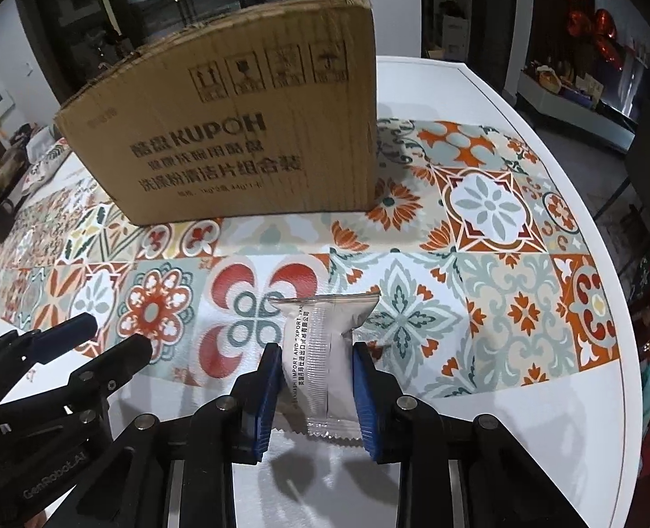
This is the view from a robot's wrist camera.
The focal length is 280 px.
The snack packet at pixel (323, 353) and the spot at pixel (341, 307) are 2 cm apart.
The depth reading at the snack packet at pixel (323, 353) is 11 cm.
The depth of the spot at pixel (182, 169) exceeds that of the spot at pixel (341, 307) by 6 cm.
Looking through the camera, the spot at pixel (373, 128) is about 15 cm away.
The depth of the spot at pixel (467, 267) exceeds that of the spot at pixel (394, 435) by 11 cm.
